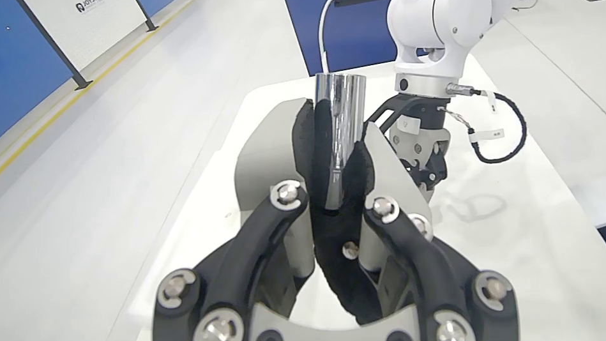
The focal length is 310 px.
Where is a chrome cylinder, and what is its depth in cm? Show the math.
Pixel: (340, 93)
Opposite edges: (332, 208), (341, 73)
Size in pixels = √((341 - 332)² + (208 - 73)²) = 135 px
Physical size ≈ 5.0 cm
Depth = focal length · physical size / size in pixels = 310 · 5.0 / 135 = 11.5 cm
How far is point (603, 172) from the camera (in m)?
1.087
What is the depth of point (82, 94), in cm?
284.3
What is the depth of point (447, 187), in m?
0.462
